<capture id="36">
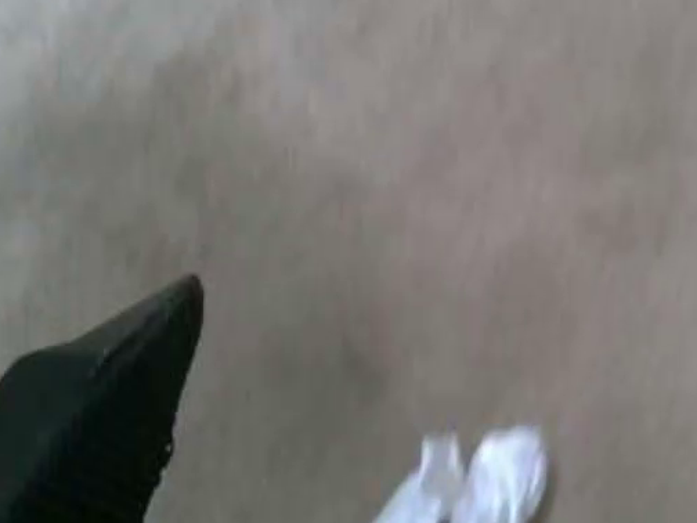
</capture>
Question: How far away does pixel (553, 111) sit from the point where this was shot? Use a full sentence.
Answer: The camera depth at pixel (553, 111) is 12.2 in.

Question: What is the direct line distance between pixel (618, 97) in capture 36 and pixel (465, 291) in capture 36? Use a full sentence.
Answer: Going straight from pixel (618, 97) in capture 36 to pixel (465, 291) in capture 36 covers 4.3 in.

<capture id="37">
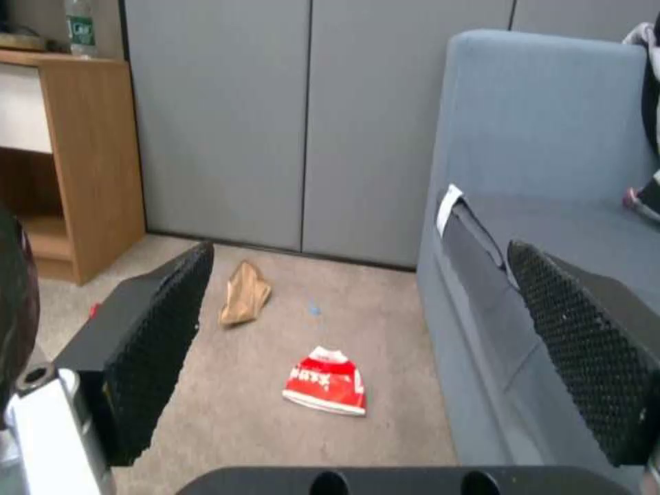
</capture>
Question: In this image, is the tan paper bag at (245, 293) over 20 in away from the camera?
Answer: yep

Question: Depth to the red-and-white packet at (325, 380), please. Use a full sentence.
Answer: The z-distance from the camera to the red-and-white packet at (325, 380) is 28.2 in.

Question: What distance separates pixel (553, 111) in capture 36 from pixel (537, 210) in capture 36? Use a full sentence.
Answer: The real-world distance between pixel (553, 111) in capture 36 and pixel (537, 210) in capture 36 is approximately 1.9 in.

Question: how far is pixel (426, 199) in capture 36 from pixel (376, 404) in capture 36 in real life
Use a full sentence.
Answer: Measured in 3D, the distance from pixel (376, 404) in capture 36 to pixel (426, 199) in capture 36 is 3.1 in.

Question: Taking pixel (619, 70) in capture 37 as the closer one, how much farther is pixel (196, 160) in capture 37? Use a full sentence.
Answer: The range offset of pixel (196, 160) in capture 37 beyond pixel (619, 70) in capture 37 is 13.1 in.

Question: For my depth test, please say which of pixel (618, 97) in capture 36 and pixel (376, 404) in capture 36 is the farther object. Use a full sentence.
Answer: Of pixel (618, 97) in capture 36 and pixel (376, 404) in capture 36, the more distant from the viewpoint is pixel (618, 97) in capture 36.

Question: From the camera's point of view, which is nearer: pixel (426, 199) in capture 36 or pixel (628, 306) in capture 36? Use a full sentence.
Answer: Looking at pixel (426, 199) in capture 36 and pixel (628, 306) in capture 36, the camera sits closer to pixel (628, 306) in capture 36.

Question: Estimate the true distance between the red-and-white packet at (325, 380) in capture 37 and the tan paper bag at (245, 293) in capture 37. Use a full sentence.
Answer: A string stretched from the red-and-white packet at (325, 380) in capture 37 to the tan paper bag at (245, 293) in capture 37 would measure 13.4 in.

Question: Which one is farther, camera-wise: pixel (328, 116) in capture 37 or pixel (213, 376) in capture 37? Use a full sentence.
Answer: Between pixel (213, 376) in capture 37 and pixel (328, 116) in capture 37, the one that lies farther from the camera is pixel (328, 116) in capture 37.

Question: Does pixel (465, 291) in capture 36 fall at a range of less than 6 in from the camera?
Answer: nope

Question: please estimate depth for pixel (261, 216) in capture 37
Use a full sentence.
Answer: Along the camera's viewing axis, pixel (261, 216) in capture 37 is 47.7 in out.

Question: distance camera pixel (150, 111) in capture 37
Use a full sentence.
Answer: The camera is separated from pixel (150, 111) in capture 37 by 44.5 in.

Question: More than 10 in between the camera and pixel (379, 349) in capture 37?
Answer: yep

